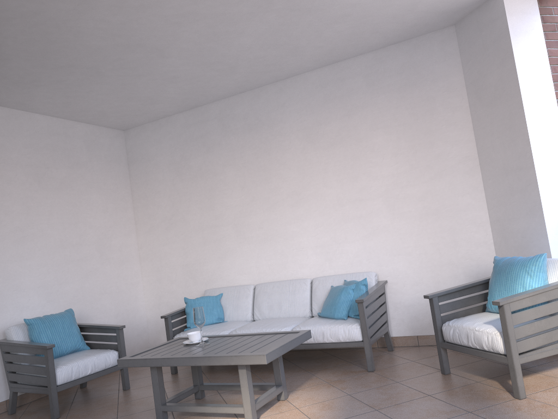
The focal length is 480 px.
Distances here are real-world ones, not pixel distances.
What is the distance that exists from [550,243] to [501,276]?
607 mm

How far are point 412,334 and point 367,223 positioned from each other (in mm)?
1135

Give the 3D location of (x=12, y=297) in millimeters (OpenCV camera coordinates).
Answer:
(-2543, 835, 4616)

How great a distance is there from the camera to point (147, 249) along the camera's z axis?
6.11 metres

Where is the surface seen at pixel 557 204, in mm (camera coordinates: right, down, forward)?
(2189, -36, 3802)

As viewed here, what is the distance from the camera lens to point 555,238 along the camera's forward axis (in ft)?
12.3

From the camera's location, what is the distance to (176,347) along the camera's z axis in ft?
12.2

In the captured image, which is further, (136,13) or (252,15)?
(252,15)

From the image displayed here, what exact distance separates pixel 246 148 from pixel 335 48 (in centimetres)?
151

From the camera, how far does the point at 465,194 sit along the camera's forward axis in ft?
14.4

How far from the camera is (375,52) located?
4.79 metres

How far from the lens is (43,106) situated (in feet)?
16.4

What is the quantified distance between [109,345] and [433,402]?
122 inches

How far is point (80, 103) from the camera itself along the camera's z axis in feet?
16.7

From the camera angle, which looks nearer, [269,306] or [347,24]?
[347,24]

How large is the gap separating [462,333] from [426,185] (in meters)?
1.62

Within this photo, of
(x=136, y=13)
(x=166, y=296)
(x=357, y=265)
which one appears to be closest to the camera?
(x=136, y=13)

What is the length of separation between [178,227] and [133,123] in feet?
4.70

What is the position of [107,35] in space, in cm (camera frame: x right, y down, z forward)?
(-131, -133, 370)

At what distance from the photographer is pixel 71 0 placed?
316 centimetres

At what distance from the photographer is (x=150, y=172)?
240 inches

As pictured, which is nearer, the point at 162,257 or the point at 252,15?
the point at 252,15

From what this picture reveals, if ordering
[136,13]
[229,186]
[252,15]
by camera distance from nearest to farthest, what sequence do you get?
[136,13] < [252,15] < [229,186]
